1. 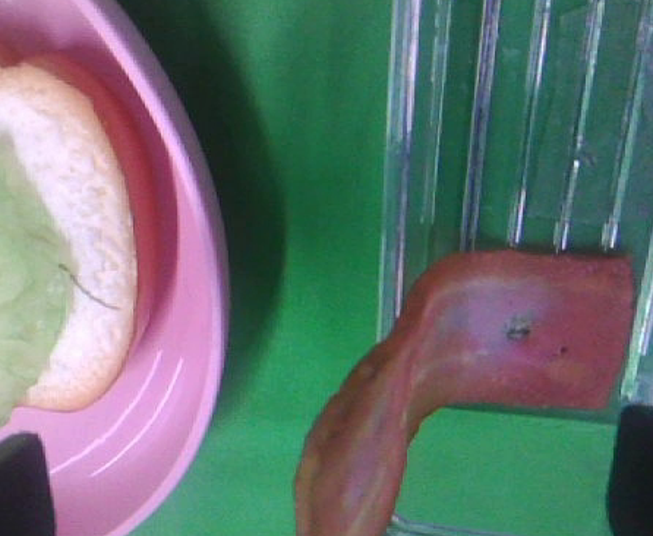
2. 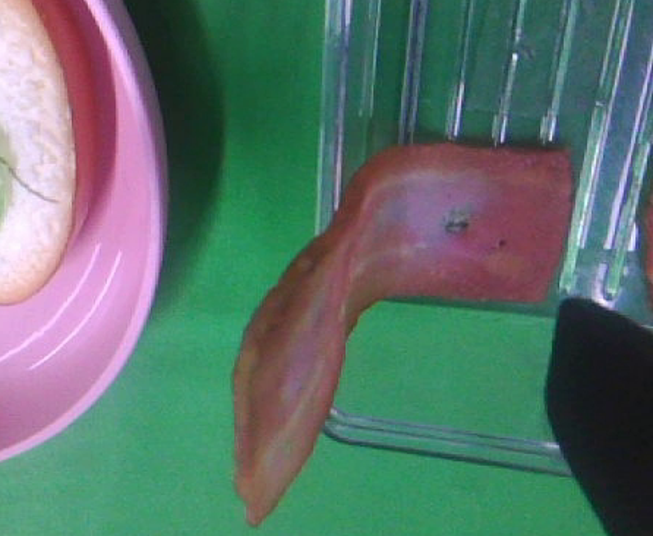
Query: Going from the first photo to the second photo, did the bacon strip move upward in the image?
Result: yes
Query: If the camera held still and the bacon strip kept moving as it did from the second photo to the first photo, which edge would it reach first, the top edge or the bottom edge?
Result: the bottom edge
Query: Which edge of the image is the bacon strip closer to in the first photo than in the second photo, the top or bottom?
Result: bottom
